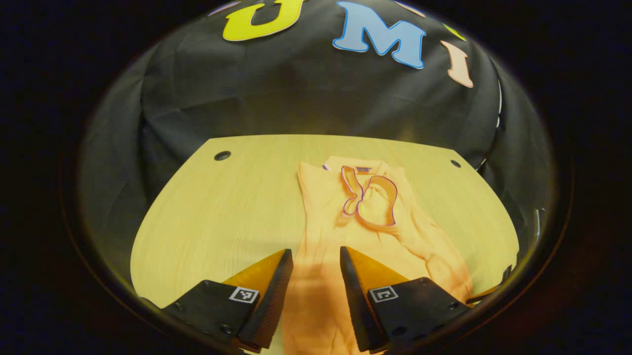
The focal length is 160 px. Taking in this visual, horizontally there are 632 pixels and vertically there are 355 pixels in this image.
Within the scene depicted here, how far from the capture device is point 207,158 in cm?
40.2

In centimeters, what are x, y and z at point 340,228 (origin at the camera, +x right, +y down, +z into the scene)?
(3.9, 8.6, 24.0)

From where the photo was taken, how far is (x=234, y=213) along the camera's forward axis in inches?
10.09

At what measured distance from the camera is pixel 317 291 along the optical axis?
15.9 cm

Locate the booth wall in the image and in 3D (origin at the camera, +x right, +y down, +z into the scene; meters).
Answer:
(296,93), at (-0.062, -0.316, 0.434)

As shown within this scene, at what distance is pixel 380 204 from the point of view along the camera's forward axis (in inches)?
11.11

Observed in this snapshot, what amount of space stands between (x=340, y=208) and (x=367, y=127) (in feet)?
1.331

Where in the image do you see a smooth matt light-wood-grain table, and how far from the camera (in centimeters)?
(236,207), 26.8 centimeters

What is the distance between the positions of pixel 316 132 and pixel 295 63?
0.954 ft

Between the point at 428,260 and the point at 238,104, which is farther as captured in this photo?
the point at 238,104

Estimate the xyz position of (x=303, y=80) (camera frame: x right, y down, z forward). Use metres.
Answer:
(-0.039, -0.357, 0.400)

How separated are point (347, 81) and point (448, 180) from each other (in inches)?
18.64

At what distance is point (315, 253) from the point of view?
8.05 inches

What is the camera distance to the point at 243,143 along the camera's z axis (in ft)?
1.585

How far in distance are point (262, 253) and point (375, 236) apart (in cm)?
17.7

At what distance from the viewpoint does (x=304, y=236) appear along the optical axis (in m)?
0.230

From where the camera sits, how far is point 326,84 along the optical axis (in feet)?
1.353

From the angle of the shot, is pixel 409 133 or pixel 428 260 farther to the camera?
pixel 409 133
